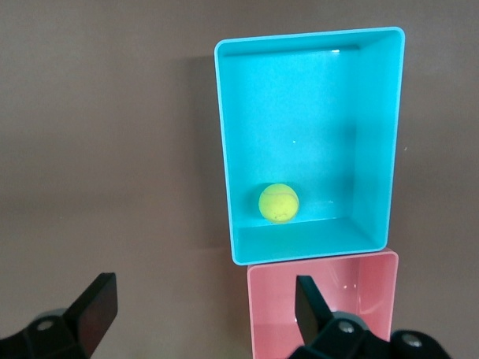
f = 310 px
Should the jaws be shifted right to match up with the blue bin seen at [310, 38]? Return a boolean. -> True
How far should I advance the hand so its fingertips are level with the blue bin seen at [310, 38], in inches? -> 10.1in
